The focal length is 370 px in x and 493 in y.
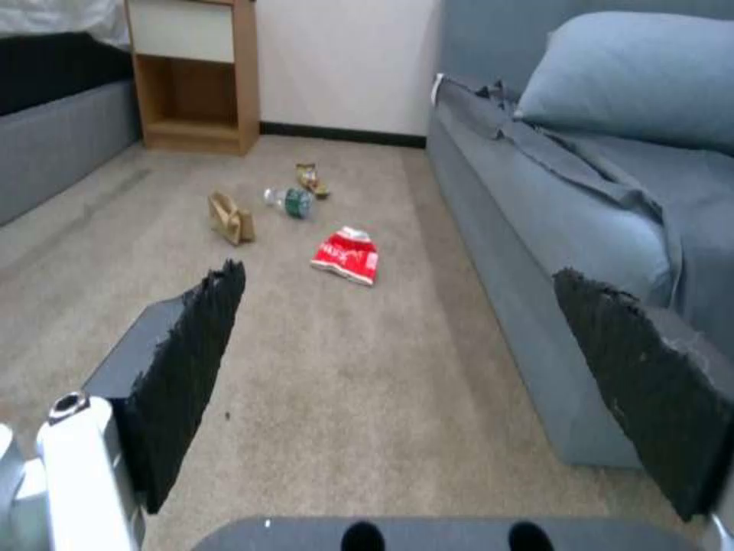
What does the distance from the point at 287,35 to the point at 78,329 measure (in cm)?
133.1

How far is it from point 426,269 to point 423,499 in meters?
0.532

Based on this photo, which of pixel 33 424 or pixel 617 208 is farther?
pixel 33 424

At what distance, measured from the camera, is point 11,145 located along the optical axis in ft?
3.140

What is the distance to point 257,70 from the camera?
1701 mm

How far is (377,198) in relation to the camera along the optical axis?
132.5cm

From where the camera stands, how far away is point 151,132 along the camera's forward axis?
4.860 feet

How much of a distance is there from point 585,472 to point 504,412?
133 mm

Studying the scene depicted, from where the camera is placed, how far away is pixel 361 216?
46.95 inches

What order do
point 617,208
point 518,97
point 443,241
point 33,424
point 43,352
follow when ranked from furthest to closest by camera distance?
point 443,241 > point 518,97 > point 43,352 > point 33,424 > point 617,208

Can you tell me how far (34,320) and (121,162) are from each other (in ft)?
2.603

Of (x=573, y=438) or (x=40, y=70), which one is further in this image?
(x=40, y=70)

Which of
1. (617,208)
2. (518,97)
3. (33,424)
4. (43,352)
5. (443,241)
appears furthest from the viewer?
(443,241)

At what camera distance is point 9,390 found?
0.583 meters

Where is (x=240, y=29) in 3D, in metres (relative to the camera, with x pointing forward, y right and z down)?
(1.452, -0.502, -0.725)

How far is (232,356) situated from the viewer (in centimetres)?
68.7

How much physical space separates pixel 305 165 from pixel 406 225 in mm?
457

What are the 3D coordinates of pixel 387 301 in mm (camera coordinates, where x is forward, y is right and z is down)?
(863, 44, 45)

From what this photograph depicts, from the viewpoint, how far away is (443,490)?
20.79 inches

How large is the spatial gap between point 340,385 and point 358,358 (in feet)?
0.220

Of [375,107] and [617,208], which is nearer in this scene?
[617,208]

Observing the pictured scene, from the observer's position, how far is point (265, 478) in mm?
517

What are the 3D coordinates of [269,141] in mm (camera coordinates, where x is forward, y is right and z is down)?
(1730, -460, -471)
